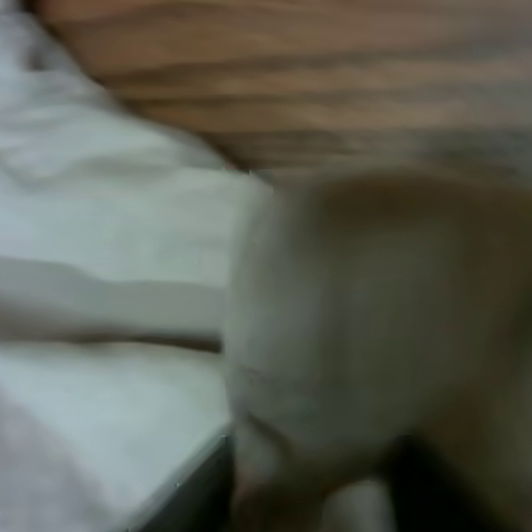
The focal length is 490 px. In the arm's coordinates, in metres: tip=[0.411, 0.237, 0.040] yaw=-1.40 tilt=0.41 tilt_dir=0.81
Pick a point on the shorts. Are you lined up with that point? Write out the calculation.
Shorts: pixel (352, 303)
Going straight down, the gripper lands at: (316, 450)
Gap right in the picture ≈ 0.001 m
Gap up in the picture ≈ 0.024 m
Picture right, in the arm's axes = (cos(yaw), sin(yaw)) = (cos(-1.40), sin(-1.40)) = (0.170, -0.985)
Picture up, in the arm's axes = (-sin(yaw), cos(yaw)) = (0.985, 0.170)
Move = gap right × picture right + gap up × picture up = 0.001 × (0.170, -0.985) + 0.024 × (0.985, 0.170) = (0.024, 0.003) m
New position = tip + move = (0.411, 0.237) + (0.024, 0.003) = (0.435, 0.240) m
Length of the move = √(0.024² + 0.003²) = 0.024 m
Lined up (within 0.02 m)? 0.024 ≥ 0.02, so no
